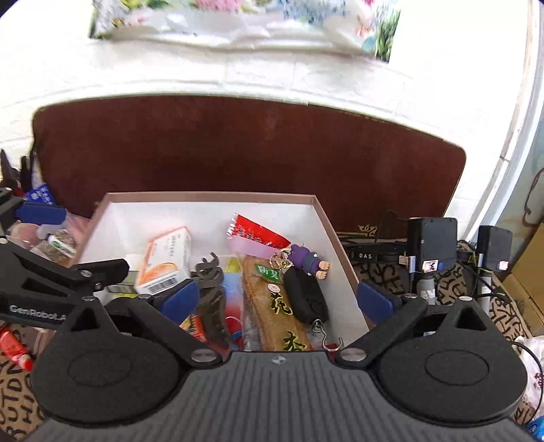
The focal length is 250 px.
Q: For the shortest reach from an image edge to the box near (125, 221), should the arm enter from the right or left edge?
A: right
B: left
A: B
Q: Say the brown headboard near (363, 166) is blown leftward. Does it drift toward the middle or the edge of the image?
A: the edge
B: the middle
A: B
